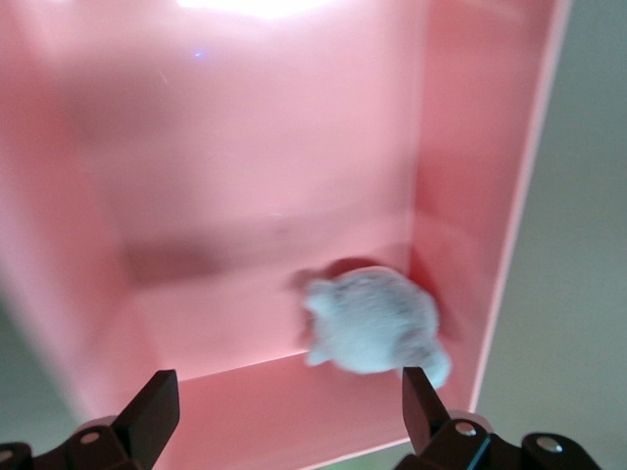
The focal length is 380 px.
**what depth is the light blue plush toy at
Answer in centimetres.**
26.2 cm

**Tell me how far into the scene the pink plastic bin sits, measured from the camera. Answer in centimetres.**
24.2 cm

